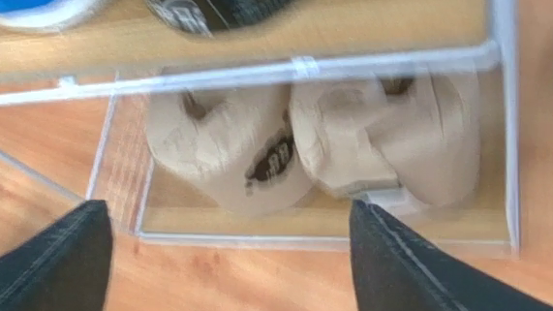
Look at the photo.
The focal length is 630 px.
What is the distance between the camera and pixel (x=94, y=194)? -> I'd say 22.5 in.
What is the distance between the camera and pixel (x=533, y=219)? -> I'd say 17.2 in.
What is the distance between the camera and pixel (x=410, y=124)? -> I'd say 13.6 in.
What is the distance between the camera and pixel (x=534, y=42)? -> I'd say 19.1 in.
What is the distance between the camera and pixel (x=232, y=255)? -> I'd say 19.7 in.
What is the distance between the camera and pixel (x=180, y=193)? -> I'd say 21.3 in.
